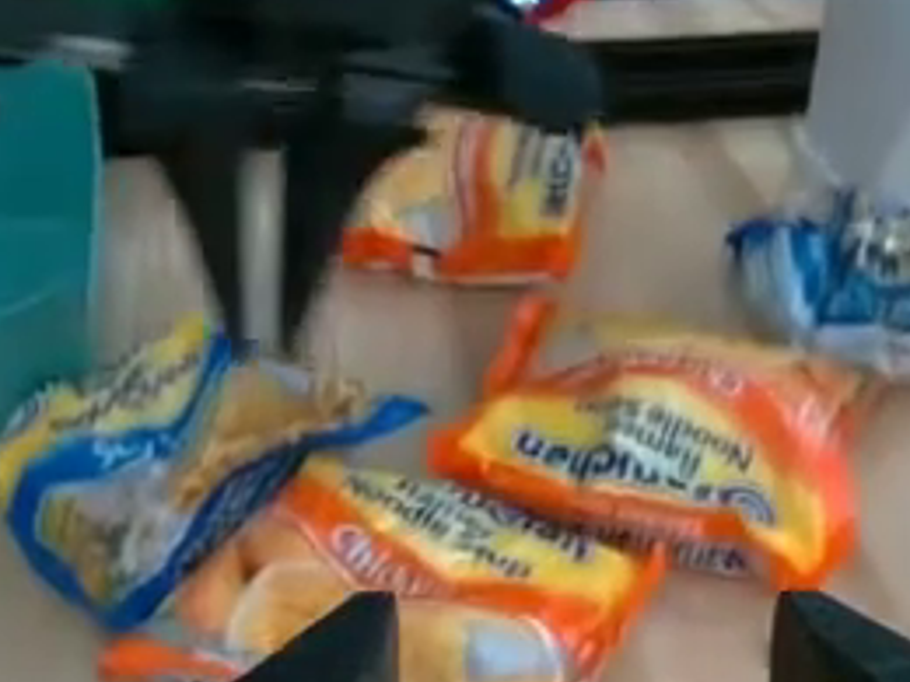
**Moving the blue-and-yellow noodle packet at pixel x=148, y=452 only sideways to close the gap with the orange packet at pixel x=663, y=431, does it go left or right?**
Right.

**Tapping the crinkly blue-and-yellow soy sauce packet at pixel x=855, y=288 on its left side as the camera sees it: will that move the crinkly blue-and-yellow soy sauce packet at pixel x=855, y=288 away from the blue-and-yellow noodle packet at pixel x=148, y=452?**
Yes.

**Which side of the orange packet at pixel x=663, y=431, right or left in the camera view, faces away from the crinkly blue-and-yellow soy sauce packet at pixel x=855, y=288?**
Left.

